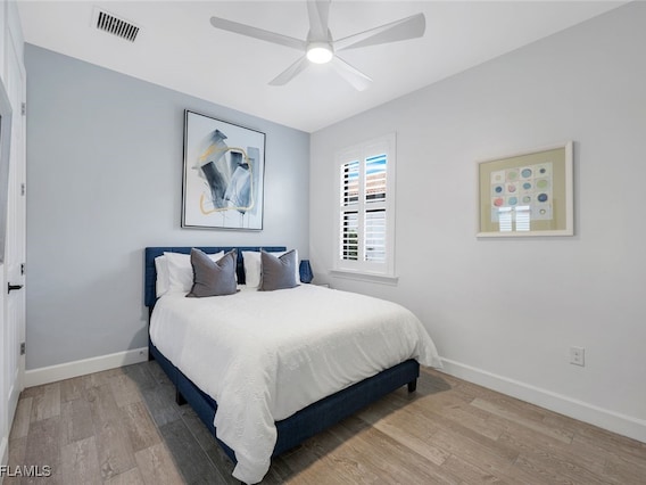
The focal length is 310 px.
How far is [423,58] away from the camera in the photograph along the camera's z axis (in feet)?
8.45

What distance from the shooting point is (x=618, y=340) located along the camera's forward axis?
1.95 m

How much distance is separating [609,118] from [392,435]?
2.51m

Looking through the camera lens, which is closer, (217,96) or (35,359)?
(35,359)

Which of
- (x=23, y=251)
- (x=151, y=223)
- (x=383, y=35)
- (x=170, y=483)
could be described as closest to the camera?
(x=170, y=483)

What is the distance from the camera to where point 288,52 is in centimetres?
258

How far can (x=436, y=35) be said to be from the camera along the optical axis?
2285 millimetres

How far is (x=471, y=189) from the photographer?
268 centimetres

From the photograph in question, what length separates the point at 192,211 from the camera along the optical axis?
3402 millimetres

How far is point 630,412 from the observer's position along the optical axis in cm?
189

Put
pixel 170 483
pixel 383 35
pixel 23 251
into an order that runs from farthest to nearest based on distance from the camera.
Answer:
pixel 23 251 → pixel 383 35 → pixel 170 483

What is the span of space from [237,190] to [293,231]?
985 millimetres

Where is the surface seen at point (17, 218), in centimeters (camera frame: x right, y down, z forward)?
(-219, -18, 234)

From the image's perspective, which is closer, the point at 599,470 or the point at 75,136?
the point at 599,470

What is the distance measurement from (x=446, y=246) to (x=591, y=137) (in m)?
1.31

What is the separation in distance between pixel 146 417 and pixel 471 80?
3661 mm

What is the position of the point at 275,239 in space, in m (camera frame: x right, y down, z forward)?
(-0.61, -0.04, 4.15)

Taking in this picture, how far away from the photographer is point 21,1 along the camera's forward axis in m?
2.11

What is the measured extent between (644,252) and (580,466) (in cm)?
133

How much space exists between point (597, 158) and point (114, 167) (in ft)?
12.8

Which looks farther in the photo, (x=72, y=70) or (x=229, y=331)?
(x=72, y=70)

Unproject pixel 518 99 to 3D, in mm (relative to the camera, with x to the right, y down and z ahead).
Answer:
(1561, -1138, 2408)

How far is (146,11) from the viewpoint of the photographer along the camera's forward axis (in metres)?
2.18
